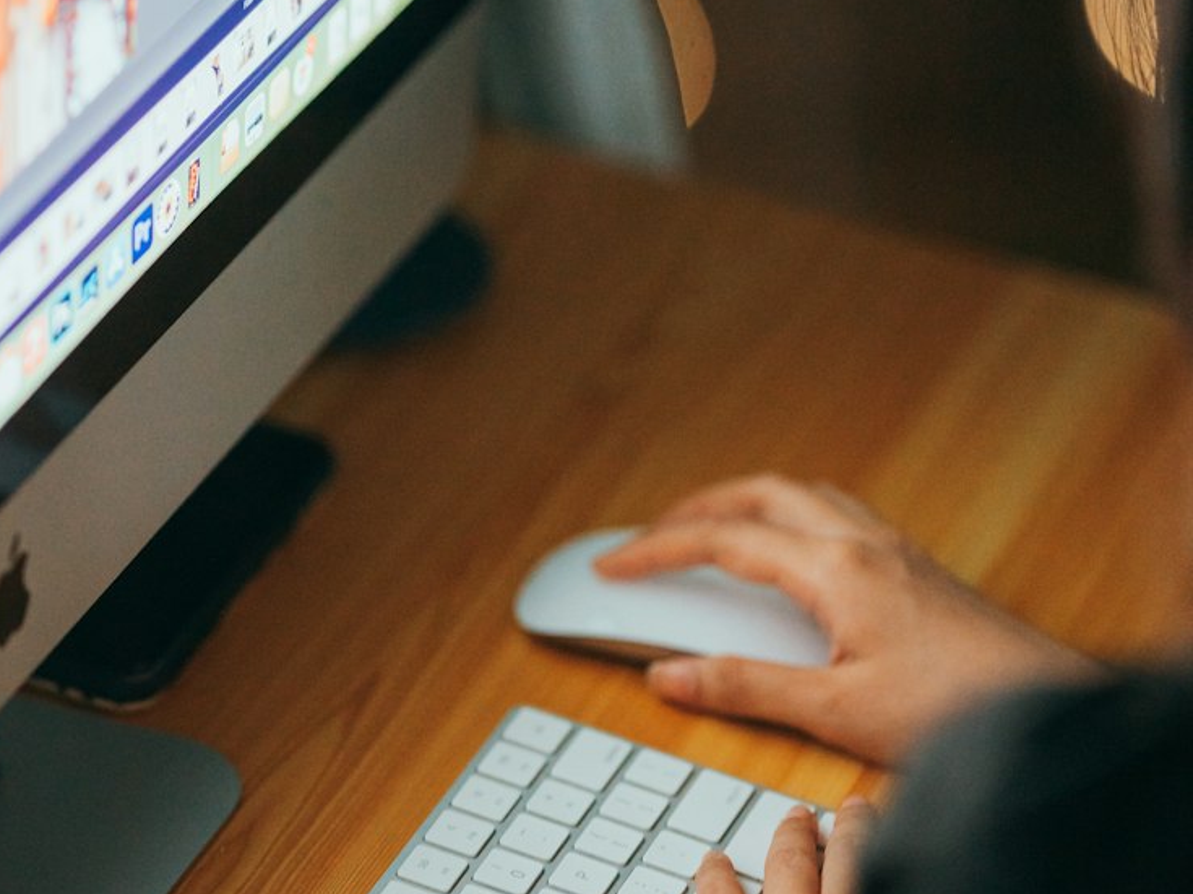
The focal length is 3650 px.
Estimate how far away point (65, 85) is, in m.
1.113
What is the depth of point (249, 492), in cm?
137.6
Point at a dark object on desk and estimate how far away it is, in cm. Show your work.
Pixel: (192, 570)
Edges: (80, 691), (310, 435)
Span in pixels = √((310 − 80)² + (691 − 435)²) = 344 px
Real span ≈ 12.6 cm
Depth = focal length × real span ÷ span in pixels = 3650 × 12.6 ÷ 344 = 133.7 cm
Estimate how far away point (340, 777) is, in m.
1.262
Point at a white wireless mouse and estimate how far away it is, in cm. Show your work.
Pixel: (663, 610)
Edges: (521, 589), (826, 638)
Span in pixels = √((826 − 521)² + (638 − 589)²) = 309 px
Real span ≈ 11.1 cm
Depth = focal length × real span ÷ span in pixels = 3650 × 11.1 ÷ 309 = 131.1 cm
